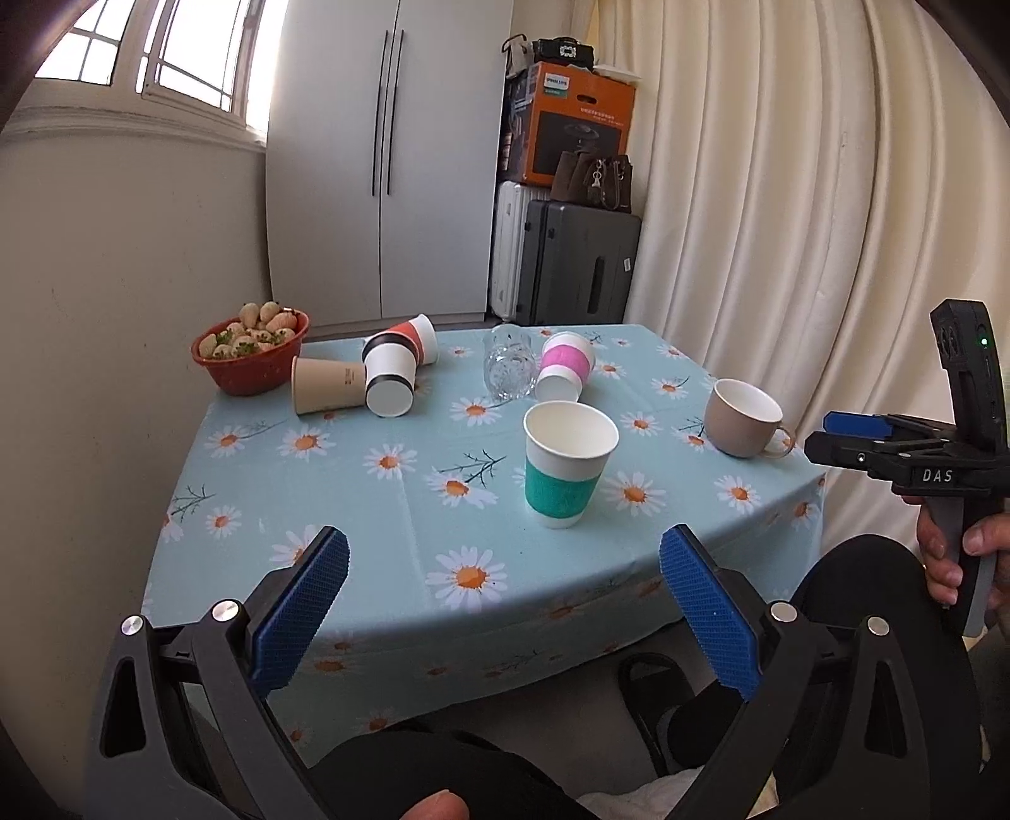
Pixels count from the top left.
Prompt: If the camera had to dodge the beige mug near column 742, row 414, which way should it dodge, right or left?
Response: left

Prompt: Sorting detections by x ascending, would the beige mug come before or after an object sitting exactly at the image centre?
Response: after

